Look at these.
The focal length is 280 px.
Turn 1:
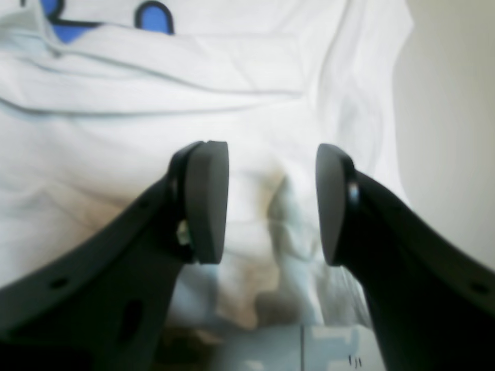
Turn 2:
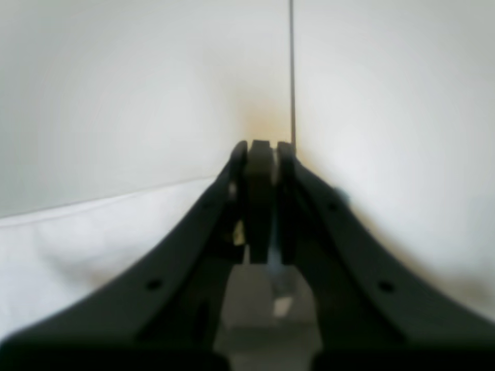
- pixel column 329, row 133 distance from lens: 11.2 cm.
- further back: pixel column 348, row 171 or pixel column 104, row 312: Pixel column 348, row 171.
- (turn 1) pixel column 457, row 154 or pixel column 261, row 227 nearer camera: Pixel column 261, row 227.
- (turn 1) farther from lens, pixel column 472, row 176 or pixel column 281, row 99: Pixel column 472, row 176.
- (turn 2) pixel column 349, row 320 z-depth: 6.3 cm.
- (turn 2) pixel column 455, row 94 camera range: 10.1 cm.
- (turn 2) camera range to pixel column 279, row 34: 11.7 cm.
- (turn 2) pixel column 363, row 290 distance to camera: 5.5 cm.
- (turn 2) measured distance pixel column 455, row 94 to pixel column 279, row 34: 7.3 cm.
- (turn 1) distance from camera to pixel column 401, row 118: 17.7 cm.
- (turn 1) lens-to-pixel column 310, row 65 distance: 16.7 cm.
